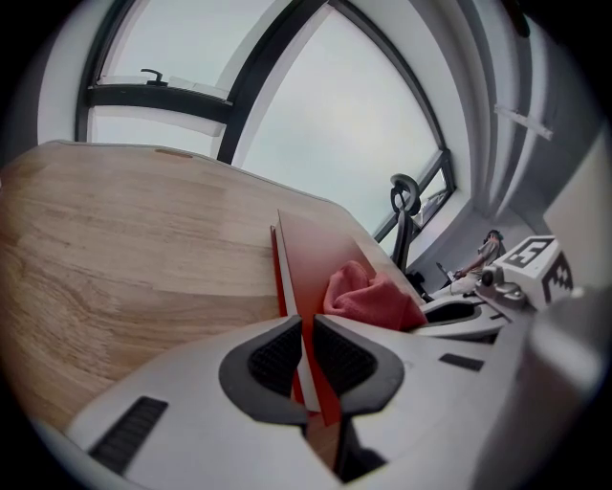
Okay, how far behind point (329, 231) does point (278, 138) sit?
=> 0.442 meters.
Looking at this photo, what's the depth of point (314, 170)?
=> 0.904 meters.
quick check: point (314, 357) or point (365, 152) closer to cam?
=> Point (314, 357).
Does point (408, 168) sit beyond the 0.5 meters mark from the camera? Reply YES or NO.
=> YES.
